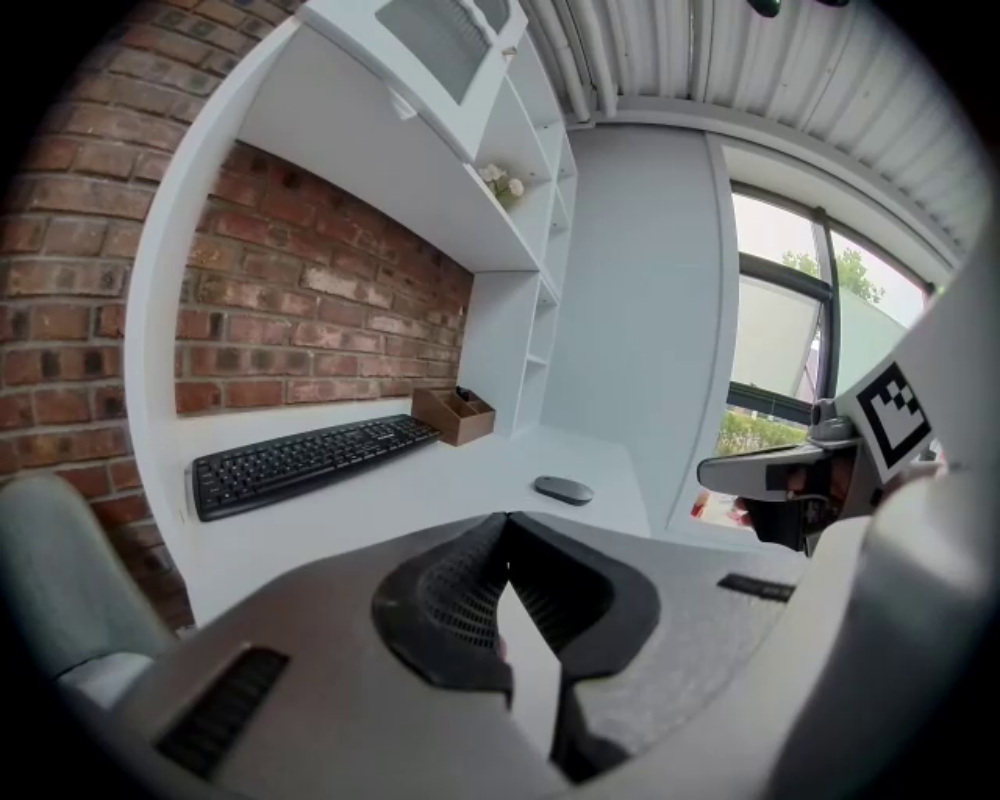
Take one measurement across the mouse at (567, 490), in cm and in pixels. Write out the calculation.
True span ≈ 10.8 cm
Edge pixels: (535, 480), (593, 499)
Span in the image = sqrt((593 - 535)^2 + (499 - 480)^2) = 61 px
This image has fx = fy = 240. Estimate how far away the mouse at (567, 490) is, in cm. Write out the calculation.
Distance from the camera = focal length * true span / span in the image = 240 * 10.8 / 61 = 42.5 cm
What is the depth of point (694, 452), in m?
0.967
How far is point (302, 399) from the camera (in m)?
0.413
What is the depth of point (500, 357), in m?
0.710
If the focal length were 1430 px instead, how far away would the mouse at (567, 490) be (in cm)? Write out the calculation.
Distance from the camera = focal length * true span / span in the image = 1430 * 10.8 / 61 = 253.2 cm
